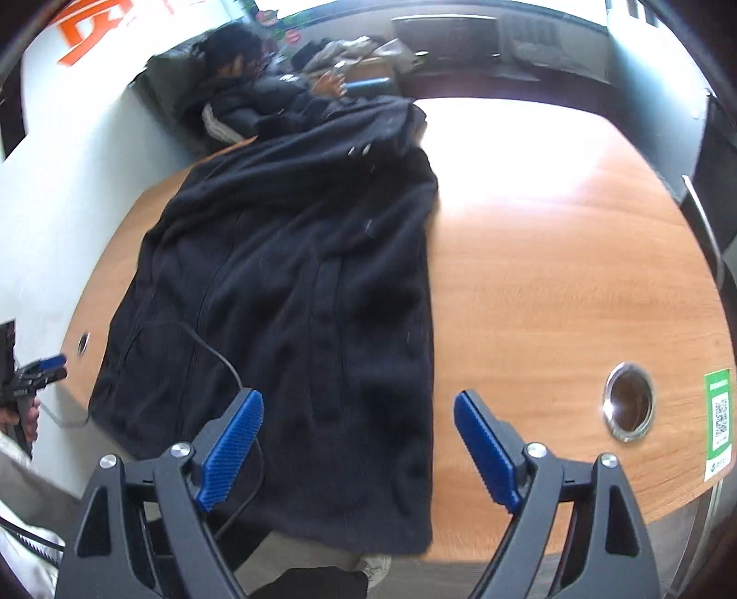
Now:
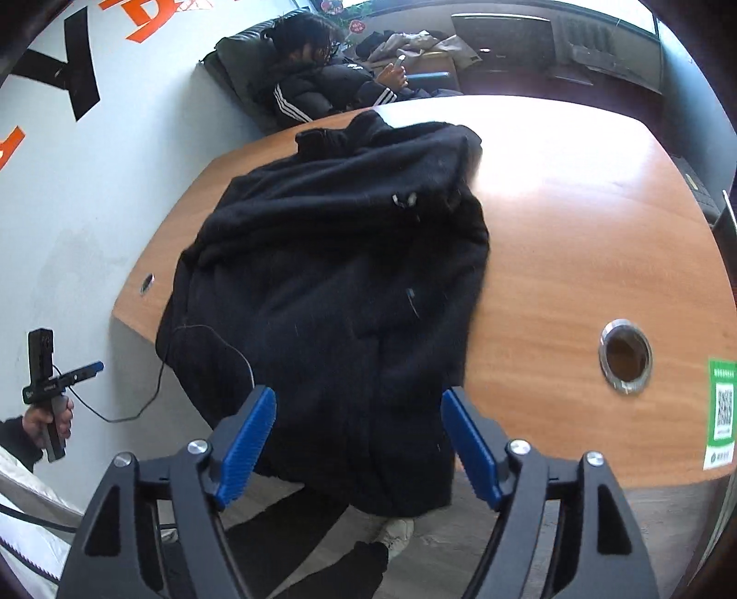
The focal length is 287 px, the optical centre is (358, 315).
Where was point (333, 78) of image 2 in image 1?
[265, 91]
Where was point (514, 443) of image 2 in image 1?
on the gripper
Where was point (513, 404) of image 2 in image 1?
hidden
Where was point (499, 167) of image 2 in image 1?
[467, 179]
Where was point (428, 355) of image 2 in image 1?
[419, 442]
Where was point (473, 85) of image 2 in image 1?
[414, 90]
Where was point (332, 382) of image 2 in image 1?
[304, 481]
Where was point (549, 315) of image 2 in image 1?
[555, 364]
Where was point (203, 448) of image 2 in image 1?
on the gripper
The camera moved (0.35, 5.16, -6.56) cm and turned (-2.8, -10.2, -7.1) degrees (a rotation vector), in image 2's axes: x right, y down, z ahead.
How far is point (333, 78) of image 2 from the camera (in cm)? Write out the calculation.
Match in image 1: (265, 91)
Lens distortion: too large to triangulate
Depth ≈ 68.9 cm
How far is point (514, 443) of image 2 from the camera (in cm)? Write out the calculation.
Match in image 1: it moves with the camera, so can't triangulate
Depth ≈ 7.1 cm
